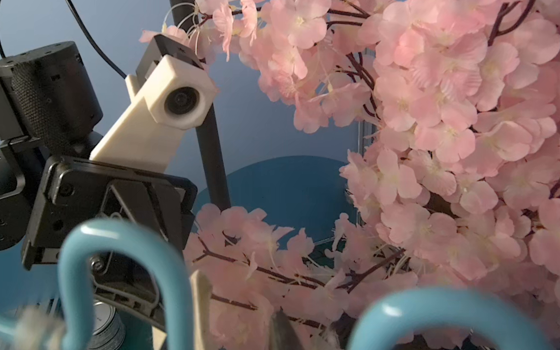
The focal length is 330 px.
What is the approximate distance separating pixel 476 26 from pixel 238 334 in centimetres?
26.2

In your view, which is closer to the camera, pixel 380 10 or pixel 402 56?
pixel 402 56

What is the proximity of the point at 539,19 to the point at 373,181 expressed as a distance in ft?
0.460

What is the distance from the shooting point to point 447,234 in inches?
11.18

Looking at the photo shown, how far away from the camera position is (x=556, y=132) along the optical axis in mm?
242

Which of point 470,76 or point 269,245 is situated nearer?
point 470,76

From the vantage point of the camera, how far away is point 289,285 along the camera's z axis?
28.2 centimetres

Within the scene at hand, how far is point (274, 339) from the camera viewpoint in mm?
89

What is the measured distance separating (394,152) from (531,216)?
3.66 inches

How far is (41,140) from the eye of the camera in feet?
0.656

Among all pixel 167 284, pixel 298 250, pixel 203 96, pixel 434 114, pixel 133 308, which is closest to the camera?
pixel 167 284

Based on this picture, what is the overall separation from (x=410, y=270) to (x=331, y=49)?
0.185 metres

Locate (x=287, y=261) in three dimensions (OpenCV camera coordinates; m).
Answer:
(0.004, 0.070, 0.308)

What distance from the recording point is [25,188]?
0.204 metres

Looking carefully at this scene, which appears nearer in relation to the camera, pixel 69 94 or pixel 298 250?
pixel 69 94

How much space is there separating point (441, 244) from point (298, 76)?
163 millimetres

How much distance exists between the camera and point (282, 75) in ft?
0.831

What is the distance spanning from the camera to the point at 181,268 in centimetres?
7.2

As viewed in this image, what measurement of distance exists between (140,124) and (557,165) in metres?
0.253

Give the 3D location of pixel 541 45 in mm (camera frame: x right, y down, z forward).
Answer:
(150, -72, 218)

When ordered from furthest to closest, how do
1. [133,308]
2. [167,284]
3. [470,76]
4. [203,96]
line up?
[470,76]
[203,96]
[133,308]
[167,284]

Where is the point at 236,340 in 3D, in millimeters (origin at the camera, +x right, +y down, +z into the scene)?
(-38, 125, 279)

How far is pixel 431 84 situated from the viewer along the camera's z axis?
0.232 m
